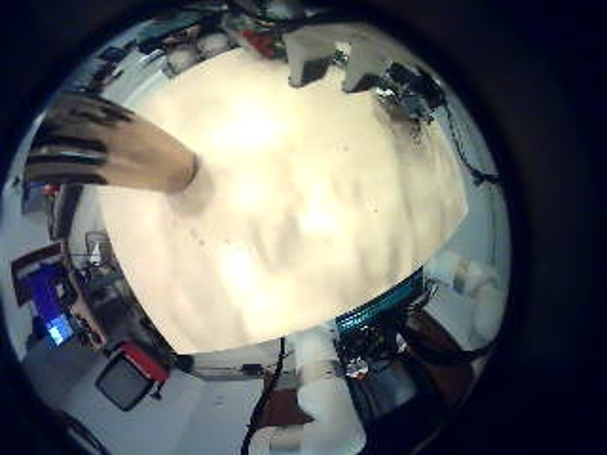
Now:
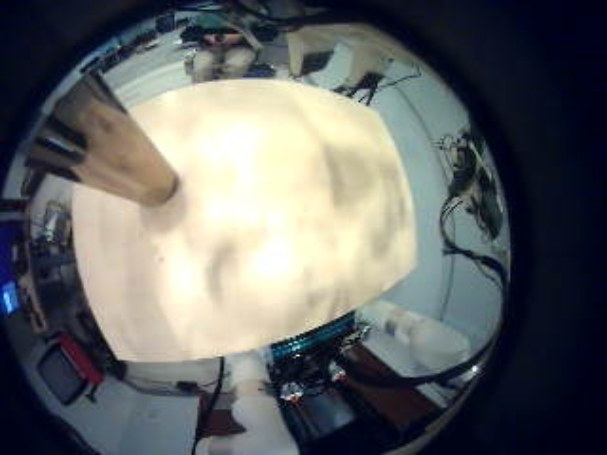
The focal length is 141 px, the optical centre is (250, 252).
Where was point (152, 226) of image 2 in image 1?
[184, 211]
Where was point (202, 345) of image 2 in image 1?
[261, 326]
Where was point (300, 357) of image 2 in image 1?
[367, 328]
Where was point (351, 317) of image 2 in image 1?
[417, 276]
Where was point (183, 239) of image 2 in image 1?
[218, 218]
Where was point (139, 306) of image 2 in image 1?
[190, 296]
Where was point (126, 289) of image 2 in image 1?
[174, 282]
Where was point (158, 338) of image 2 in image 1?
[214, 325]
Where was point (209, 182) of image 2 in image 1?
[230, 151]
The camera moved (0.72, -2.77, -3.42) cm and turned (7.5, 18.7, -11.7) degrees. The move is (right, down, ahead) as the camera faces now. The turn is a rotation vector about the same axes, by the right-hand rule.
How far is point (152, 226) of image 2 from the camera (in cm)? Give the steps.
Same point in image 1: (184, 211)
Lens distortion: too large to triangulate
Depth by eye ≈ 25.9 cm
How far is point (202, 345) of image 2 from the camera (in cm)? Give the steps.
Same point in image 1: (261, 326)
Lens distortion: too large to triangulate
Depth by eye ≈ 30.0 cm
